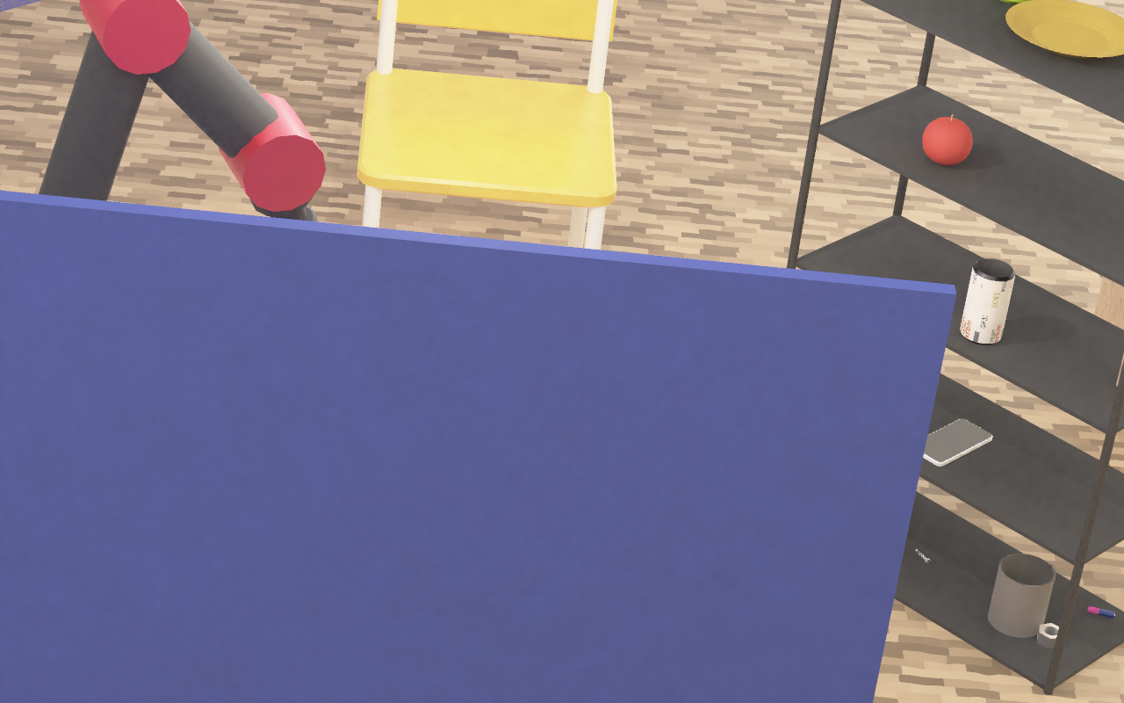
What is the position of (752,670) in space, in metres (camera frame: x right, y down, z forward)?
(0.213, 0.358, 3.234)

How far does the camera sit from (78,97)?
3.35 meters

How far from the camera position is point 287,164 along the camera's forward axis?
341.1cm

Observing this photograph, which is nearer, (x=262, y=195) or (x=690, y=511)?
(x=690, y=511)

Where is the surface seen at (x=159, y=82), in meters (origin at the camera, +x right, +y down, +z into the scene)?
(-0.469, -0.313, 3.354)

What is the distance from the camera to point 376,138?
16.187 feet

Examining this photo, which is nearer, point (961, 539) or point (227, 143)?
point (227, 143)

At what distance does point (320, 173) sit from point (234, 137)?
0.370 ft

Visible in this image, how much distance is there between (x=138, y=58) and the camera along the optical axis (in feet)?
10.83

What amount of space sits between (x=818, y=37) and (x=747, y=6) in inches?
8.11

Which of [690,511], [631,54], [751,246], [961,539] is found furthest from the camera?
[631,54]

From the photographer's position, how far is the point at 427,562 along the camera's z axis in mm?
3162

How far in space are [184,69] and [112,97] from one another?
0.291 ft

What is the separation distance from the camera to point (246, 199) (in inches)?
222.64

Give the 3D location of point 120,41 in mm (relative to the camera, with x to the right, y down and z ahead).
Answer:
(-503, -353, 3281)

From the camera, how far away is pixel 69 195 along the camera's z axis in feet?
11.10

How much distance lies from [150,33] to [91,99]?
0.372ft

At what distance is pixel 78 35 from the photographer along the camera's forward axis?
6.20m

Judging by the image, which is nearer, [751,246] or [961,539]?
[961,539]

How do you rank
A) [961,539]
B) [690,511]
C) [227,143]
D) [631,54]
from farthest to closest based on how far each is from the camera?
[631,54], [961,539], [227,143], [690,511]

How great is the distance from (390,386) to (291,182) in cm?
47.0

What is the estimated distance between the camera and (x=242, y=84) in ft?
11.12

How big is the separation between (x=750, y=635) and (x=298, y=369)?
59.7 cm
